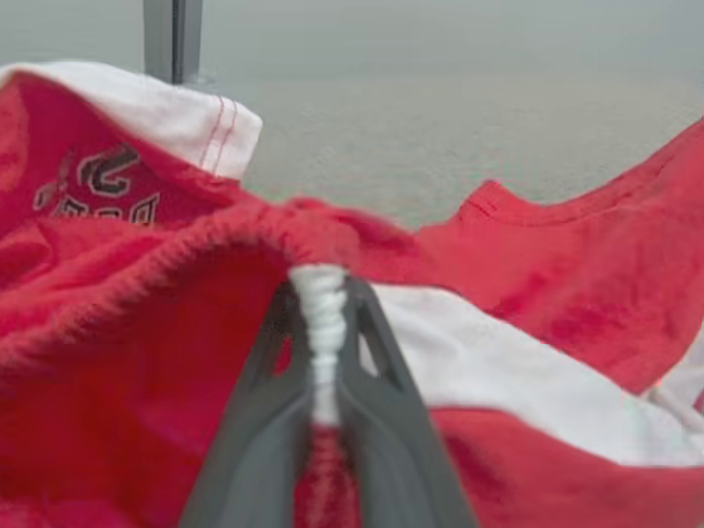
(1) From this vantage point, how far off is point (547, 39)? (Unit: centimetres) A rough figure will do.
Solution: It's roughly 89 centimetres from the lens.
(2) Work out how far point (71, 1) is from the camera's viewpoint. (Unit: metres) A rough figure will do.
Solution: Around 0.58 metres.
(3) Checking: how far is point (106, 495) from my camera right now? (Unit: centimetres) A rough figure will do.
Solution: 16 centimetres.
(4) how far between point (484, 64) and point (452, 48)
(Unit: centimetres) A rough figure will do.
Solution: I get 6 centimetres.
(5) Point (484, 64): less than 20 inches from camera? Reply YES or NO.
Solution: NO
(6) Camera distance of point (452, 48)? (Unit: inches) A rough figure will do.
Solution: The camera is 33 inches from point (452, 48).
